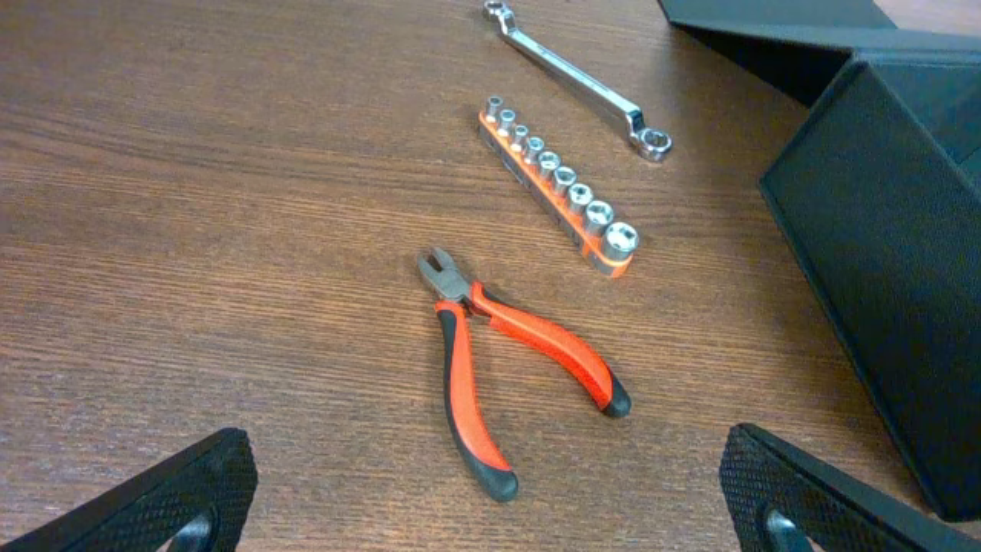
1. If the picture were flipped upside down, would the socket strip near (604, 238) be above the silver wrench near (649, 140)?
Yes
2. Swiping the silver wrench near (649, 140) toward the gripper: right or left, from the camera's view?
Left
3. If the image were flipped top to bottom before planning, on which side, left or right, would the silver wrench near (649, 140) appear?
Right
